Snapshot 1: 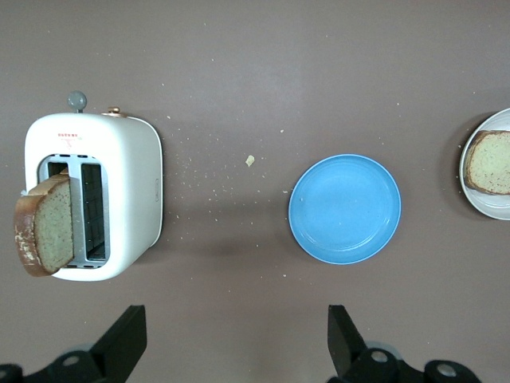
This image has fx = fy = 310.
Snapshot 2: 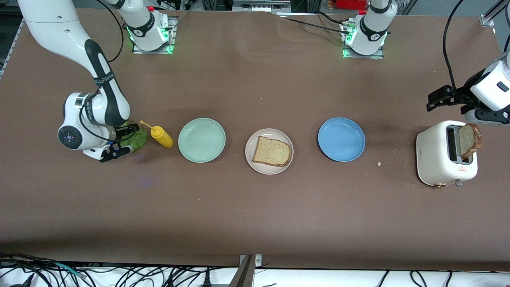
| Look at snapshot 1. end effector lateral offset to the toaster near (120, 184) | Left: 16cm. |
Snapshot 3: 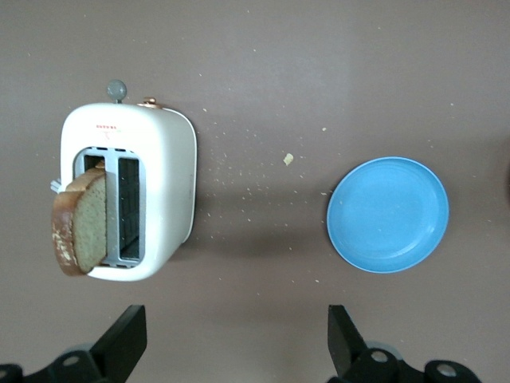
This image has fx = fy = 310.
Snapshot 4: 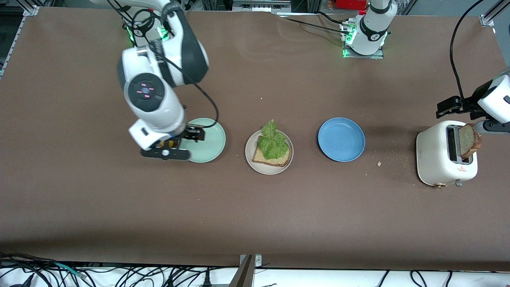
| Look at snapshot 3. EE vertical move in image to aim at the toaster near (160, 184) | Up. |
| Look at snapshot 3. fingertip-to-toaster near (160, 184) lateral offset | Left: 11cm. |
